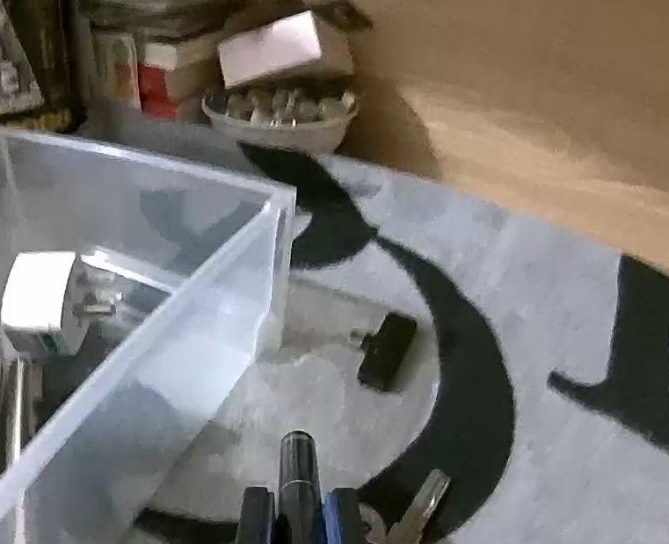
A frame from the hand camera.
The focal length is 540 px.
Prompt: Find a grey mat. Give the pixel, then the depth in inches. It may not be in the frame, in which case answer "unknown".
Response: 658,496, 8 in

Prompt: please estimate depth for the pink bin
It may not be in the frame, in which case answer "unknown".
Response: unknown

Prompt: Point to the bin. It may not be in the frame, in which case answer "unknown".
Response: 149,397

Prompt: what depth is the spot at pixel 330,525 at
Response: 4 in.

